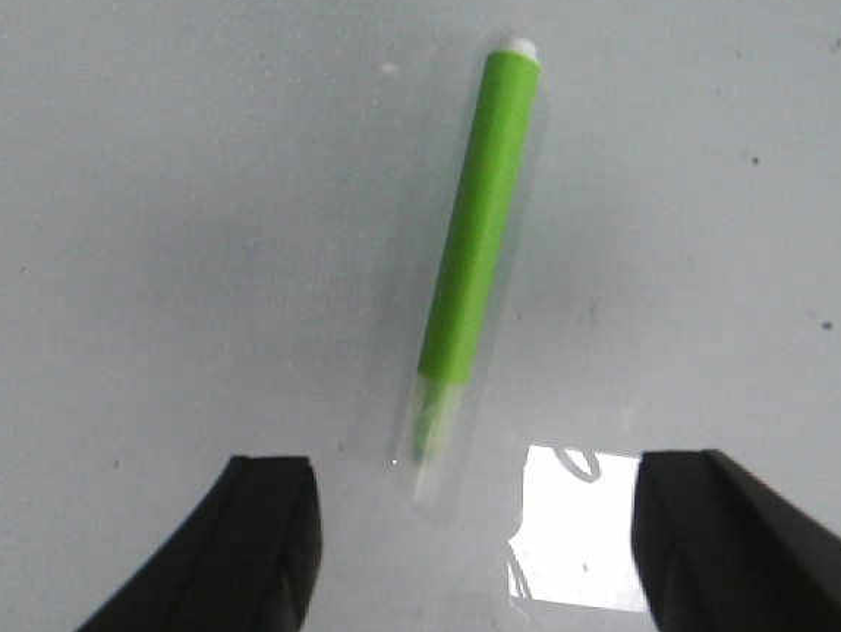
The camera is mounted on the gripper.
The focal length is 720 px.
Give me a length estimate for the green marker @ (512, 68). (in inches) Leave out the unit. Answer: 5.2
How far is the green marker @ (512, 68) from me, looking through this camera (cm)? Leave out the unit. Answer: 21.0
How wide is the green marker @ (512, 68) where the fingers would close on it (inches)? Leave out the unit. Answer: 0.6
